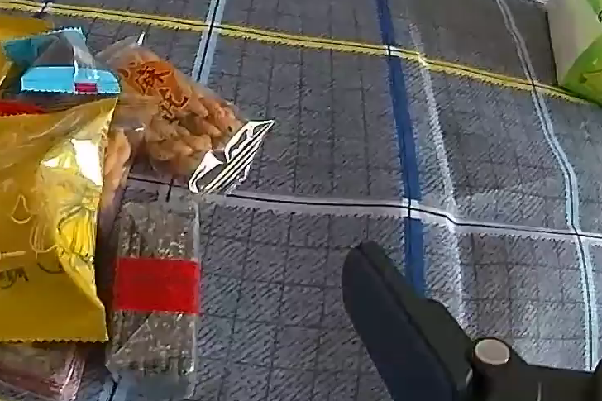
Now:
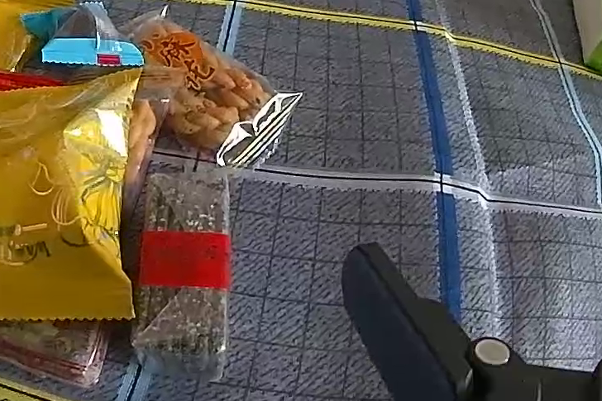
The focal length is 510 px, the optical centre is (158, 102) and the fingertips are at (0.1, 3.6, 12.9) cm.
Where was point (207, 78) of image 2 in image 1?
[181, 107]
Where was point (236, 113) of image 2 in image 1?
[208, 141]
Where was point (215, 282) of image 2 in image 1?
[184, 307]
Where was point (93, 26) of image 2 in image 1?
[70, 54]
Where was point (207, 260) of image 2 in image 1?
[177, 285]
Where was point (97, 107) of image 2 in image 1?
[74, 137]
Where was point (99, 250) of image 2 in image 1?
[74, 276]
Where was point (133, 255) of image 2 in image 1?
[107, 281]
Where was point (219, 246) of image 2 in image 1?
[188, 273]
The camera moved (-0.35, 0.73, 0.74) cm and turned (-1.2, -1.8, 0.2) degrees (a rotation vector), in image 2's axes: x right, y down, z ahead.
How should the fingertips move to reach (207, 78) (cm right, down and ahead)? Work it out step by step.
Same point in image 1: (181, 107)
Lens distortion: small
Corrected for the turn = (181, 107) rotated by (1.2, 1.8, -0.2) degrees = (197, 96)
Disparity in y = 96 - 78 = 18 px
Pixels from centre = 96 - 102 = -6 px
Depth = (focal length * move down - pixels from centre * move ahead) / disparity = (510 * 0.73 - (-6) * 0.74) / 18 = (372.3 - (-4.44)) / 18 = 376.74 / 18 = 20.9 cm
Right of the camera = (x - centre x) * depth / focal length = (207 - 158) * 20.9 / 510 = 2.0 cm
Down from the camera = (y - centre y) * depth / focal length = (78 - 102) * 20.9 / 510 = -1.0 cm
From the fingertips = (right, down, depth) - fingertips = (2.0, -1.0, 20.9) - (0.1, 3.6, 12.9) = (1.9, -4.6, 8.0) cm
Is that point where the fingertips would close? no
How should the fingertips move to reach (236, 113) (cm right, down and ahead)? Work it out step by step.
Same point in image 1: (208, 141)
Lens distortion: small
Corrected for the turn = (208, 141) rotated by (1.2, 1.8, -0.2) degrees = (224, 130)
Disparity in y = 130 - 113 = 17 px
Pixels from centre = 130 - 102 = 28 px
Depth = (focal length * move down - pixels from centre * move ahead) / disparity = (510 * 0.73 - 28 * 0.74) / 17 = (372.3 - 20.72) / 17 = 351.58 / 17 = 20.7 cm
Right of the camera = (x - centre x) * depth / focal length = (236 - 158) * 20.7 / 510 = 3.2 cm
Down from the camera = (y - centre y) * depth / focal length = (113 - 102) * 20.7 / 510 = 0.4 cm
From the fingertips = (right, down, depth) - fingertips = (3.2, 0.4, 20.7) - (0.1, 3.6, 12.9) = (3.1, -3.2, 7.8) cm
Is that point where the fingertips would close? no
